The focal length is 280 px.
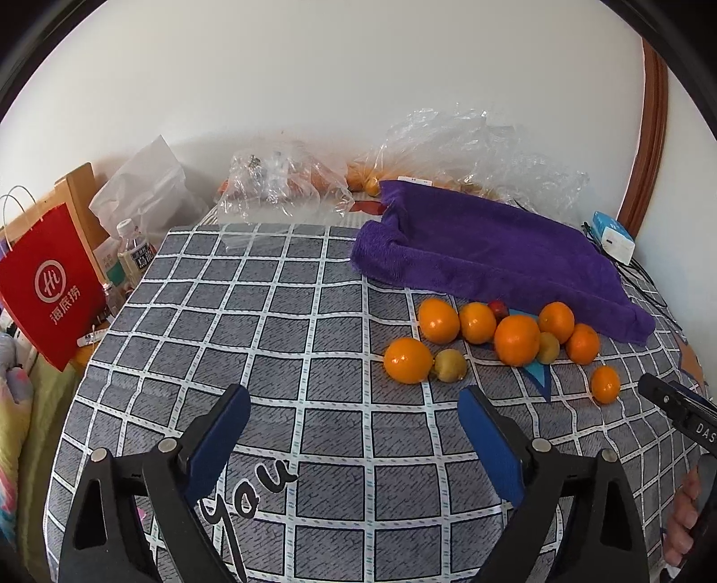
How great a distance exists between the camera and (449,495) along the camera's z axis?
12.5 centimetres

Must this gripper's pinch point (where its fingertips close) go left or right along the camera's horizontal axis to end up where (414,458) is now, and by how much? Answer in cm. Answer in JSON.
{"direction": "right", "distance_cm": 3.6}

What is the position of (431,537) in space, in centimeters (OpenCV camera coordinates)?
(4.2, 12.4, 10.9)

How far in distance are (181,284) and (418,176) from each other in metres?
0.381

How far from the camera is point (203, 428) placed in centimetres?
7.3

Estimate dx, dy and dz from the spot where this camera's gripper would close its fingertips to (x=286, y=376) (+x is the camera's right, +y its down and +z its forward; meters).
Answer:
(-0.047, 0.011, 0.054)

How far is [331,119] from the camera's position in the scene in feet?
1.379

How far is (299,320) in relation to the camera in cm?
22.2

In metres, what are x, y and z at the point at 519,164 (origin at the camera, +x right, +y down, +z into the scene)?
(0.304, -0.272, 0.389)

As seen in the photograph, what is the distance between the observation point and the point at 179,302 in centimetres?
22.6

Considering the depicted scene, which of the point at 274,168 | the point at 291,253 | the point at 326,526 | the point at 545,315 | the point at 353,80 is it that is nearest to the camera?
the point at 326,526

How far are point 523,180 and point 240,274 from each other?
0.495 meters

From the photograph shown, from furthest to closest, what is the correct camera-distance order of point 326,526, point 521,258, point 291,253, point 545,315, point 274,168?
point 274,168
point 521,258
point 291,253
point 545,315
point 326,526

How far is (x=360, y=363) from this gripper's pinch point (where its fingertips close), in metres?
0.062

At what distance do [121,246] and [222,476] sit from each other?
38.8 cm

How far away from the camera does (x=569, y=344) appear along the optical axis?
19.9cm

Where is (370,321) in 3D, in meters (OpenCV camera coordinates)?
(0.013, 0.008, 0.221)

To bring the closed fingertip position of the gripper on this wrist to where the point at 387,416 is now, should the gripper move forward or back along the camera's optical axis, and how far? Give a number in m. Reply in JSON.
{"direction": "forward", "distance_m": 0.036}

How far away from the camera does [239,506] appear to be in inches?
4.57

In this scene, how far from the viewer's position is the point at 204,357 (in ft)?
0.609

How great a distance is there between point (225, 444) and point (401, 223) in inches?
10.83

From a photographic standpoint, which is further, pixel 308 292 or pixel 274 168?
pixel 274 168

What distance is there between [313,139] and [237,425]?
0.514m

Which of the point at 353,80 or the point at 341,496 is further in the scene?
the point at 353,80

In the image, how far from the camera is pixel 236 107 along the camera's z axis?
1.295 ft

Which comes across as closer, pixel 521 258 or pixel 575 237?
pixel 521 258

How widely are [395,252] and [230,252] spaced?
180 mm
